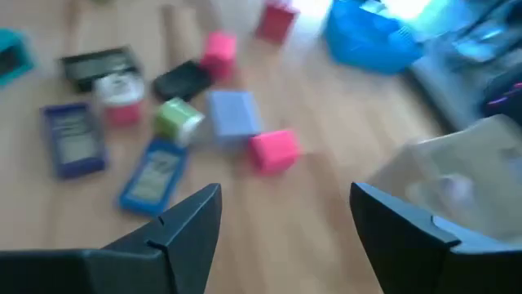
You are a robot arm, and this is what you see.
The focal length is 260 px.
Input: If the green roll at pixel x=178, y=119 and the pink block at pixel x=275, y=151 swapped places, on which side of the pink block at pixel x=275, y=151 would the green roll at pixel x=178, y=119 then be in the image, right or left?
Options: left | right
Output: right
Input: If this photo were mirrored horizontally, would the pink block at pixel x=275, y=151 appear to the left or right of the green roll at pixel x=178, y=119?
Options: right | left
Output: left
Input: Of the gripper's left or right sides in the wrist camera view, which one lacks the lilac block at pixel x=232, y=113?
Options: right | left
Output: right
